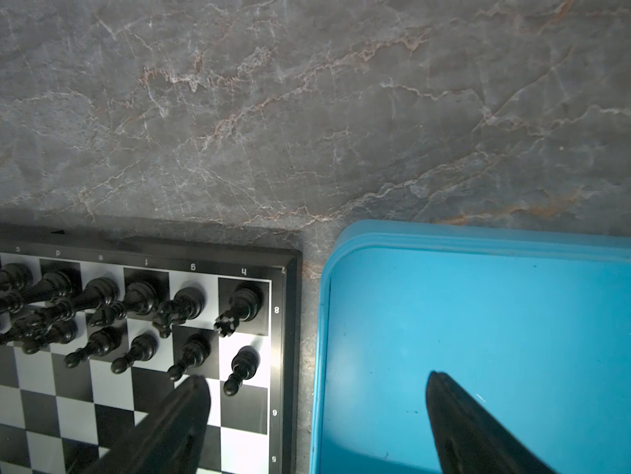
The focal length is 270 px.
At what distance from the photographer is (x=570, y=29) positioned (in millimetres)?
124

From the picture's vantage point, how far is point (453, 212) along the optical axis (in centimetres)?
14.5

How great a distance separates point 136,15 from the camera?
0.510 ft

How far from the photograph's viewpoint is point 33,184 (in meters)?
0.184

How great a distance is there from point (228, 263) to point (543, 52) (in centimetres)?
18.9

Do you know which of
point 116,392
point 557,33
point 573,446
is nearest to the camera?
point 557,33

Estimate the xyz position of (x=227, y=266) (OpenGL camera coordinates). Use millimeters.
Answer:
(-51, -16, -153)

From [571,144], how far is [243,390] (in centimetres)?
22.0

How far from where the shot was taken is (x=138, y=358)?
16.0cm

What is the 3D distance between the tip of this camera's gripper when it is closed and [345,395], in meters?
0.089

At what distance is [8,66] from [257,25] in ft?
0.563

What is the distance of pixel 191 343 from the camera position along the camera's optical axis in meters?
0.160

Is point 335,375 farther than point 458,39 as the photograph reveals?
Yes

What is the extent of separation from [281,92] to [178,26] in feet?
0.231

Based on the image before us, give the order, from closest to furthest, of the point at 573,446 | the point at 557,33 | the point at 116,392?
the point at 557,33 → the point at 573,446 → the point at 116,392

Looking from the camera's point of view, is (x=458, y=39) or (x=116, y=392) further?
(x=116, y=392)

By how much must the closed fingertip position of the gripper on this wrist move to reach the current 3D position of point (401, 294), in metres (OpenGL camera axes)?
(0.051, 0.019, -0.059)

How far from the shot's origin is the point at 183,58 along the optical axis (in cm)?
15.5

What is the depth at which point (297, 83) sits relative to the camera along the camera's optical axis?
0.483 ft

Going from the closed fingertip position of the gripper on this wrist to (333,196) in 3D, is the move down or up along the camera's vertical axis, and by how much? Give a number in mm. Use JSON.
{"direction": "up", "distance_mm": 72}

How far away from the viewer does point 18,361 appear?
19.0 cm

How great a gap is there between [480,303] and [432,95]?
0.109m

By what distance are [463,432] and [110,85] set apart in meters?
0.236

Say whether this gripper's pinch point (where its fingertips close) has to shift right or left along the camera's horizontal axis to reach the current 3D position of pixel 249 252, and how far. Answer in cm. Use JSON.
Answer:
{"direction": "left", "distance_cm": 3.8}

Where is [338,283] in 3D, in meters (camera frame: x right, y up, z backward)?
(0.013, -0.026, -0.159)

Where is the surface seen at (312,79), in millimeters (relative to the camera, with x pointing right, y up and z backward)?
(-2, 81, -146)

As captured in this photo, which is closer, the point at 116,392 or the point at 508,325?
the point at 508,325
